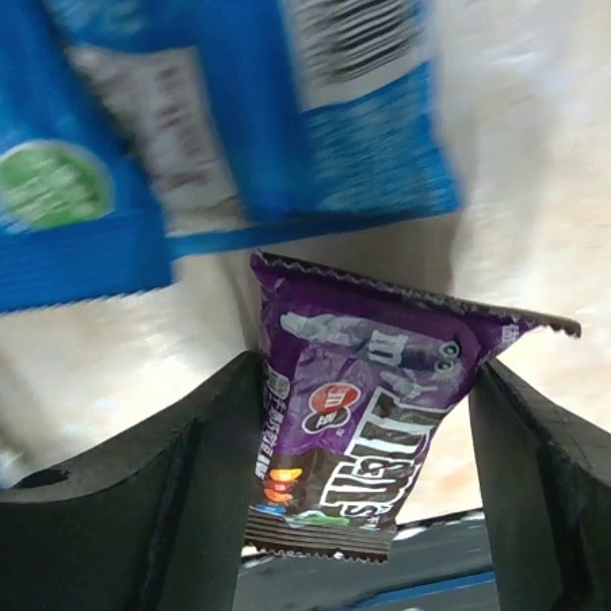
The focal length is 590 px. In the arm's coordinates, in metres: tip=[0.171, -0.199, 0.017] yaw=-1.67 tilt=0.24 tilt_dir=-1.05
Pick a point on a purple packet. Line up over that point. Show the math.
Purple packet: pixel (378, 347)
Spot straight below the gripper: (365, 362)
Gap right in the image ≈ 0.000 m
Gap up in the image ≈ 0.022 m
Image right, in the arm's axes = (cos(yaw), sin(yaw)) = (cos(-1.67), sin(-1.67)) = (-0.099, -0.995)
Image up, in the arm's axes = (-sin(yaw), cos(yaw)) = (0.995, -0.099)
Move = gap right · image right + gap up · image up = 0.000 · (-0.099, -0.995) + 0.022 · (0.995, -0.099) = (0.022, -0.002) m
Target = tip + move = (0.171, -0.199) + (0.022, -0.002) = (0.193, -0.201) m
Length of the move = √(0.022² + (-0.002)²) = 0.022 m
Lined up before the move (within 0.02 m)? 0.022 ≥ 0.02, so no
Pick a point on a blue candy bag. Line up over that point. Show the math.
Blue candy bag: pixel (254, 65)
Spot straight below the gripper: (365, 362)
Gap right in the image ≈ -0.018 m
Gap up in the image ≈ 0.085 m
Image right, in the arm's axes = (cos(yaw), sin(yaw)) = (cos(-1.67), sin(-1.67)) = (-0.099, -0.995)
Image up, in the arm's axes = (-sin(yaw), cos(yaw)) = (0.995, -0.099)
Move = gap right · image right + gap up · image up = -0.018 · (-0.099, -0.995) + 0.085 · (0.995, -0.099) = (0.086, 0.009) m
Target = tip + move = (0.171, -0.199) + (0.086, 0.009) = (0.257, -0.190) m
Length of the move = √(0.086² + 0.009²) = 0.086 m
Lined up before the move (within 0.02 m)? 0.086 ≥ 0.02, so no
